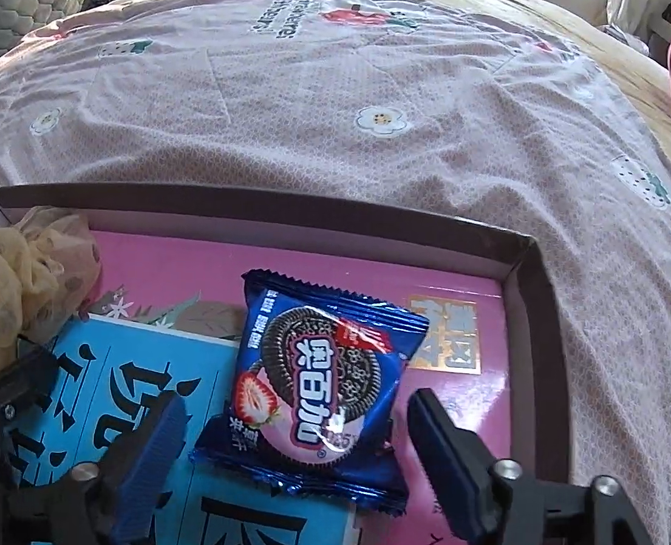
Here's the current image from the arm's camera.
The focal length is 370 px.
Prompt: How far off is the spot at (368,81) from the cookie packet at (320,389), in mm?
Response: 231 millimeters

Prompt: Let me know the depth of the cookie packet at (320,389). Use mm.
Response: 109 millimeters

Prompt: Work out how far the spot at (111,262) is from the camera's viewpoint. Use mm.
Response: 159 millimeters

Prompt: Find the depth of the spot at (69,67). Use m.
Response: 0.293 meters

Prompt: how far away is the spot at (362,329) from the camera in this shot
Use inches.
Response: 4.8 inches

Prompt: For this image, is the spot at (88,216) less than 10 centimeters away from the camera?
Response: no

